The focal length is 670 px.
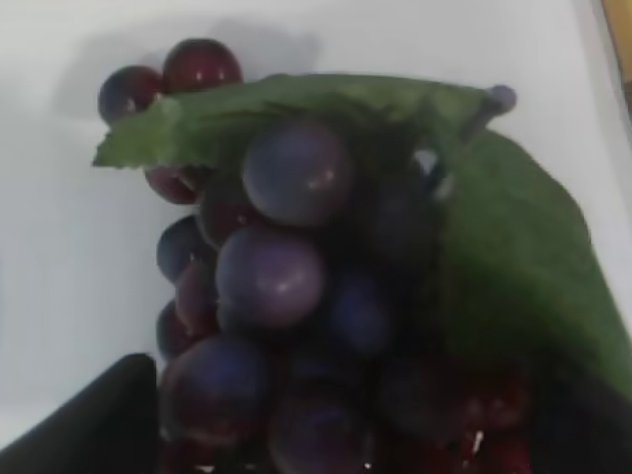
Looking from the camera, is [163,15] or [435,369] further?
[163,15]

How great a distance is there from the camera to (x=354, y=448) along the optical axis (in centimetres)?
11.1

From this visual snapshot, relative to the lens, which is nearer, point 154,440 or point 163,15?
point 154,440

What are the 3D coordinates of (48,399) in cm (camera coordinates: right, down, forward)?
(-6.6, 4.0, 17.1)

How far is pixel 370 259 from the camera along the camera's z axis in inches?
4.61

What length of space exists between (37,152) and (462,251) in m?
0.116

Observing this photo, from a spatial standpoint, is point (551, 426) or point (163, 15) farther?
point (163, 15)

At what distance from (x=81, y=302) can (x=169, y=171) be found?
44mm

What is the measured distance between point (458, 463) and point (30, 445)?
7.9 cm

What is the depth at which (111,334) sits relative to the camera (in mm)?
174

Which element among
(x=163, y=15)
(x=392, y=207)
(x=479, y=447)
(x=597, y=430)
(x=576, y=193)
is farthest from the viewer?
(x=576, y=193)

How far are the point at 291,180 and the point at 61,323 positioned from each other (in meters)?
0.094

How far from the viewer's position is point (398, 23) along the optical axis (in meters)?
0.195

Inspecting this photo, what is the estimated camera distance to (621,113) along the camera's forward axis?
0.212 m

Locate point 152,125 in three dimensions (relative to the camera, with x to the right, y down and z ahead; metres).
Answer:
(-0.030, -0.021, 0.125)

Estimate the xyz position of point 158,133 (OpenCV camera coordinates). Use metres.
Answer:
(-0.029, -0.019, 0.125)

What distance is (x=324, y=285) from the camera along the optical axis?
0.374 feet

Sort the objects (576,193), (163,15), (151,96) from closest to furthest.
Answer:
(151,96) → (163,15) → (576,193)

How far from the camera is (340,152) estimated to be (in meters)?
0.108

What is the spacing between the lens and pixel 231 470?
13.0 centimetres

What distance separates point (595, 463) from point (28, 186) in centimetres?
14.1

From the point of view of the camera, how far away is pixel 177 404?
0.114 metres
